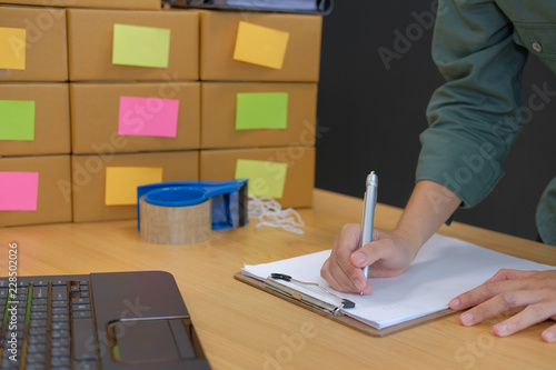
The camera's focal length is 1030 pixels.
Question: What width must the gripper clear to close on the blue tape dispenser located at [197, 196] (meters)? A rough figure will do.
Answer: Around 0.07 m, I'd say.

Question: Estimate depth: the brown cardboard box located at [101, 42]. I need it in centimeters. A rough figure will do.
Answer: Maybe 139 cm.

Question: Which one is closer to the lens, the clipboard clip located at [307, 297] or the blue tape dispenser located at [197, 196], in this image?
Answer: Looks like the clipboard clip.

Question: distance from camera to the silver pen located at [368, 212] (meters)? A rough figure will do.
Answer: Somewhere near 1.15 m.

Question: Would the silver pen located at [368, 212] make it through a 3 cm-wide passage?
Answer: yes

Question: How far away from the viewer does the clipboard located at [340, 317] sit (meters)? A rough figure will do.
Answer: Close to 1.09 m.

